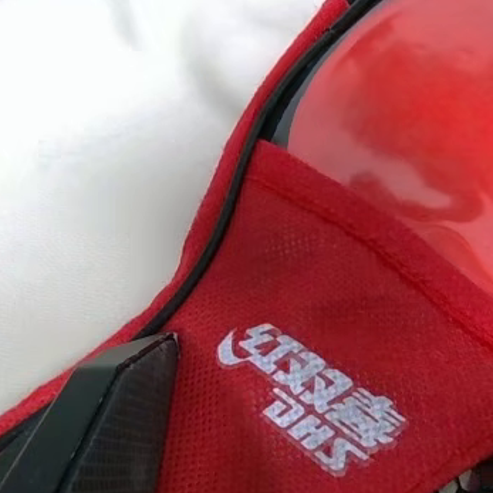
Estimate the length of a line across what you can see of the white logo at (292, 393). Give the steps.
Real span ≈ 3.3 cm
Endpoints: (219, 347), (379, 448)
Span in pixels = √((379 - 219)² + (448 - 347)²) = 189 px
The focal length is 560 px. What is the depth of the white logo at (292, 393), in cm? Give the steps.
Depth = focal length · real span / span in pixels = 560 · 3.3 / 189 = 9.8 cm
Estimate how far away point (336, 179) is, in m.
0.12
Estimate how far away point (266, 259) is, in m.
0.11
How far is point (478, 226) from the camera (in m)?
0.12
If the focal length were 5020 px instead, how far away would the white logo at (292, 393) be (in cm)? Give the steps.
Depth = focal length · real span / span in pixels = 5020 · 3.3 / 189 = 87.7 cm
